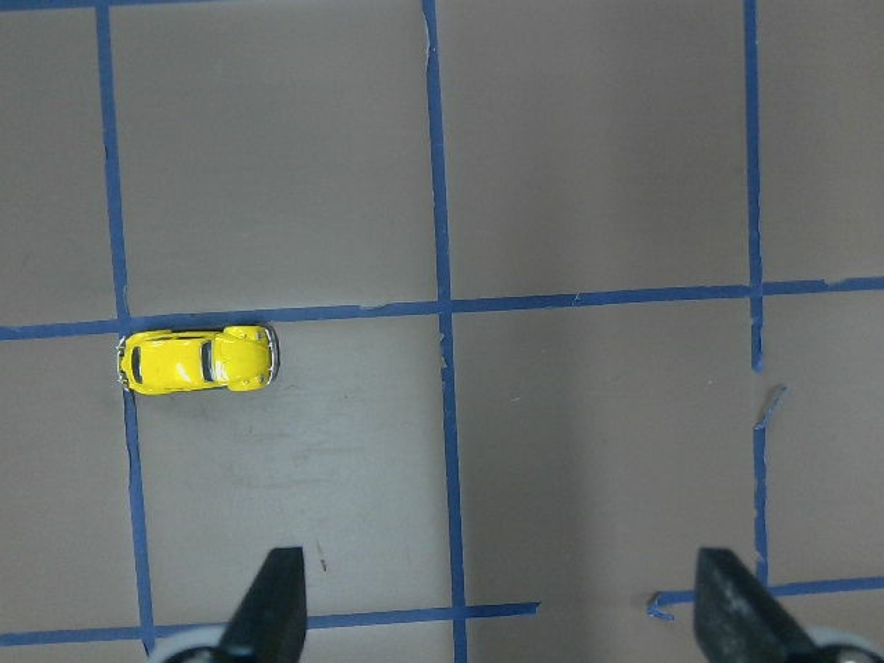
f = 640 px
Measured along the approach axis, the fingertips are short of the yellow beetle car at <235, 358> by 30 centimetres.
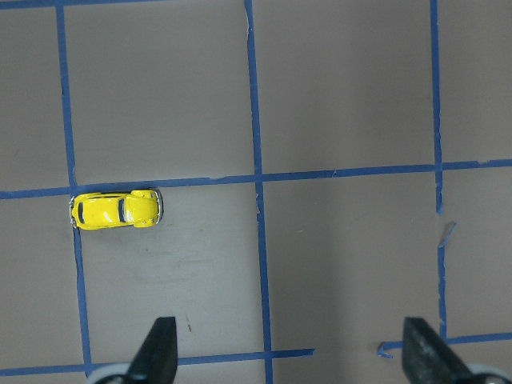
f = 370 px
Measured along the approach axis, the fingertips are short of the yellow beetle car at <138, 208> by 30 centimetres.
